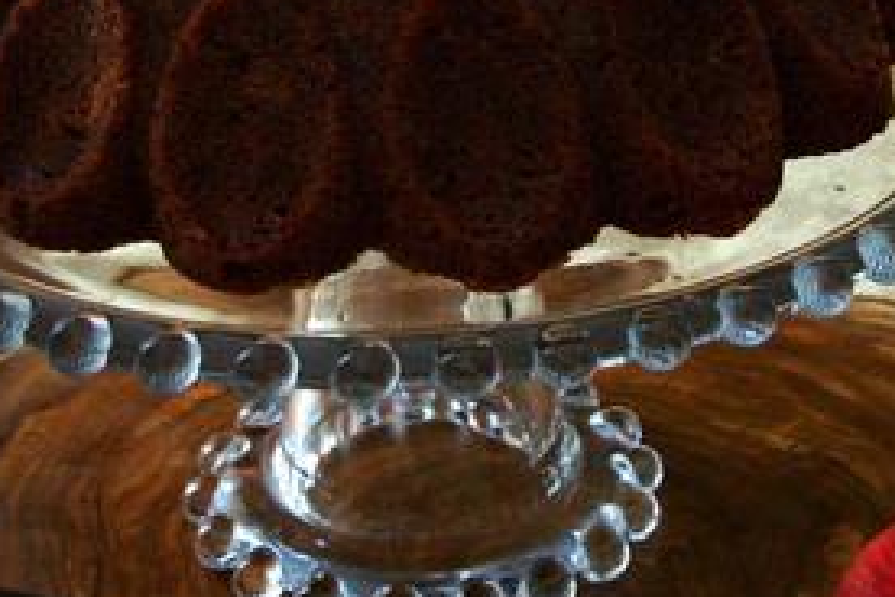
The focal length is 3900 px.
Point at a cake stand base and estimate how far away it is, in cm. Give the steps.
Position in the image: (423, 504)
Edges: (186, 517), (656, 488)
Apparent size = sqrt((656 - 186)^2 + (517 - 488)^2) = 471 px
Actual size: about 10.1 cm
Depth = focal length * actual size / apparent size = 3900 * 10.1 / 471 = 83.6 cm
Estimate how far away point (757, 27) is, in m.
0.78
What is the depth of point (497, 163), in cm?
74.9
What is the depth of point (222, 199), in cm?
74.3
